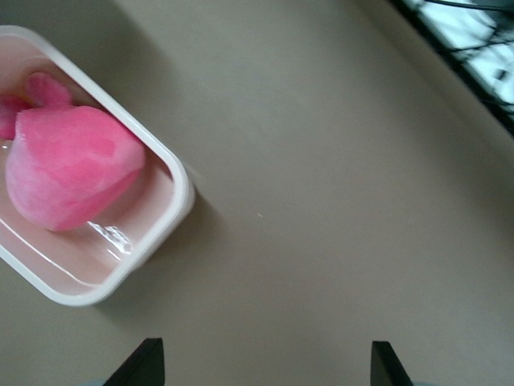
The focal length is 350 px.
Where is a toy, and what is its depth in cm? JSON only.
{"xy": [74, 159], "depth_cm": 42.6}
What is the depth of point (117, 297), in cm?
57.0
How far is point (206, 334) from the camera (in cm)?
57.1
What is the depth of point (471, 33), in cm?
51.4
